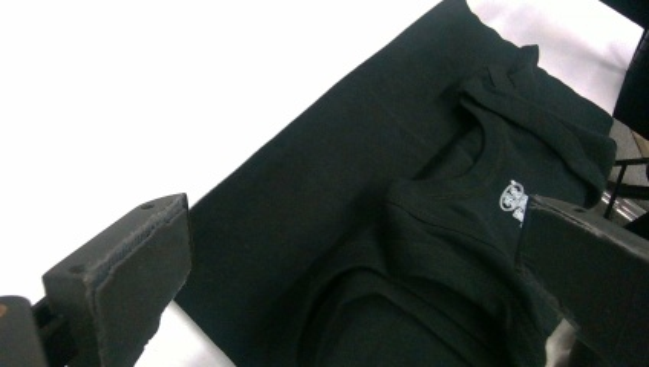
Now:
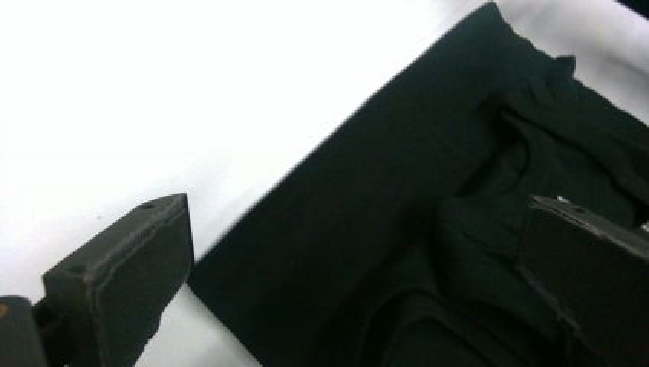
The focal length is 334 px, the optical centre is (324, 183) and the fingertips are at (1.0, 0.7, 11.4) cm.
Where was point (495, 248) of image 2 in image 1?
[439, 227]
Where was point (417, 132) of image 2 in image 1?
[377, 119]
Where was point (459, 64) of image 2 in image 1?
[423, 54]
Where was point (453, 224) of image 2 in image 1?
[400, 204]
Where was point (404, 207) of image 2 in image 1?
[360, 191]
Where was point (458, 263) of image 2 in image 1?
[403, 242]
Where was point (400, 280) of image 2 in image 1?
[346, 259]
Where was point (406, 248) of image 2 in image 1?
[358, 229]
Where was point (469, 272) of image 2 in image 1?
[412, 250]
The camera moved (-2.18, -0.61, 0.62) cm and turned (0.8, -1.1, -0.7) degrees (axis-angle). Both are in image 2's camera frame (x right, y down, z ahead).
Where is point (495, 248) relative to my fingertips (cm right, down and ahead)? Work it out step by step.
Same point in image 1: (439, 227)
Lens distortion: small
Without the rotation = (439, 227) rotated by (-0.8, 1.1, 0.7) degrees = (446, 234)
Parallax in x = 446 − 495 = -49 px
Pixels from centre = 446 − 324 = 122 px
Depth = (focal length × move right − pixels from centre × move ahead) ÷ parallax = (334 × (-2.18) − 122 × 0.62) ÷ (-49) = (-728.12 − 75.64) ÷ (-49) = -803.76 ÷ (-49) = 16.4 cm
Right of the camera = (x − centre x) × depth ÷ focal length = (495 − 324) × 16.4 ÷ 334 = 8.4 cm
Down from the camera = (y − centre y) × depth ÷ focal length = (248 − 183) × 16.4 ÷ 334 = 3.2 cm
From the fingertips = (right, down, depth) − fingertips = (8.4, 3.2, 16.4) − (1.0, 0.7, 11.4) = (7.4, 2.5, 5.0) cm
Would the fingertips close on that exact spot? no
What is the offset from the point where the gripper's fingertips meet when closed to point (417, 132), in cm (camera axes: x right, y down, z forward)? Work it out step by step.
Same point in image 1: (377, 119)
Lens distortion: small
Without the rotation = (377, 119) rotated by (-0.8, 1.1, 0.7) degrees = (384, 124)
Parallax in x = 384 − 417 = -33 px
Pixels from centre = 384 − 324 = 60 px
Depth = (focal length × move right − pixels from centre × move ahead) ÷ parallax = (334 × (-2.18) − 60 × 0.62) ÷ (-33) = (-728.12 − 37.2) ÷ (-33) = -765.32 ÷ (-33) = 23.2 cm
Right of the camera = (x − centre x) × depth ÷ focal length = (417 − 324) × 23.2 ÷ 334 = 6.5 cm
Down from the camera = (y − centre y) × depth ÷ focal length = (132 − 183) × 23.2 ÷ 334 = -3.5 cm
From the fingertips = (right, down, depth) − fingertips = (6.5, -3.5, 23.2) − (1.0, 0.7, 11.4) = (5.5, -4.2, 11.8) cm
Would the fingertips close on that exact spot? no
